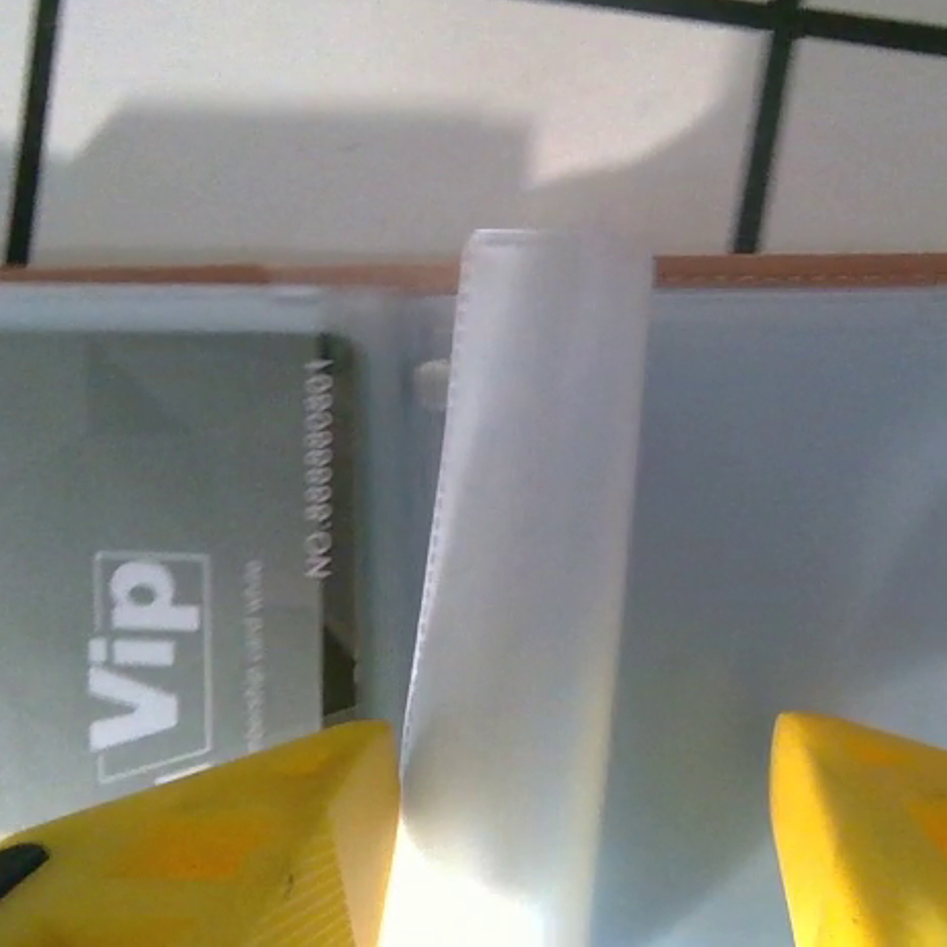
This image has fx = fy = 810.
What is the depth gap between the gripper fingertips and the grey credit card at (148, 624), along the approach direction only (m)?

0.018 metres

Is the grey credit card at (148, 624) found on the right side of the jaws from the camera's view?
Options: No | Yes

No

